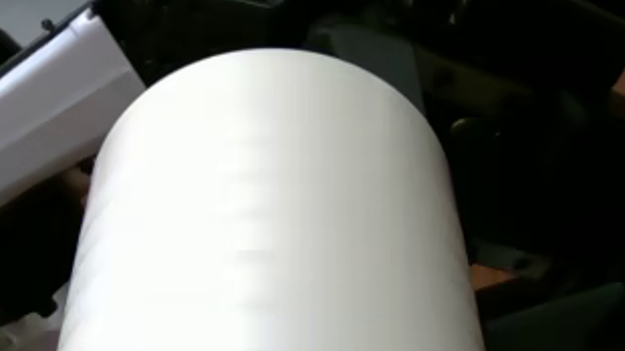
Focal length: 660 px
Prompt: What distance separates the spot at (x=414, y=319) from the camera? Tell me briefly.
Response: The spot at (x=414, y=319) sits 8.1 cm from the camera.

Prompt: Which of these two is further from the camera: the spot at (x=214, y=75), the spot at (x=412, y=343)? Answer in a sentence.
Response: Comparing how far the spot at (x=214, y=75) and the spot at (x=412, y=343) are from the camera, the farther is the spot at (x=214, y=75).

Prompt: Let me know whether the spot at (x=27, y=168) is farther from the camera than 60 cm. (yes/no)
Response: no

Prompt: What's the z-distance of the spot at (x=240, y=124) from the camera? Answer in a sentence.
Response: The spot at (x=240, y=124) appears at a camera distance of 9.3 cm.

